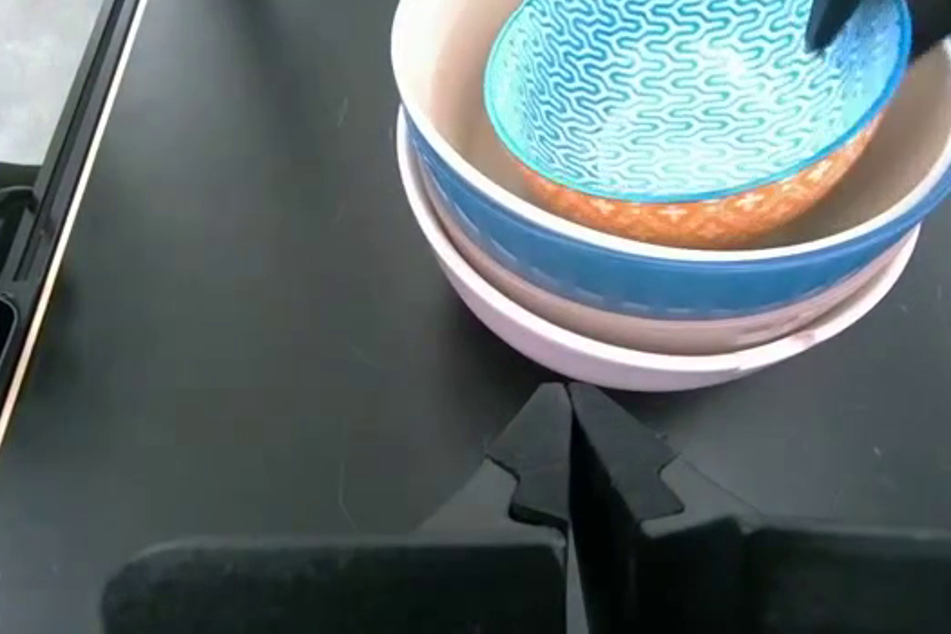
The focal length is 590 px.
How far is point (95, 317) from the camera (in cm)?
27.9
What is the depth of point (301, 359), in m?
0.273
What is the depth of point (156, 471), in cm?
24.8
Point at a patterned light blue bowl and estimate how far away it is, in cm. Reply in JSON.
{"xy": [665, 100], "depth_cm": 20.8}
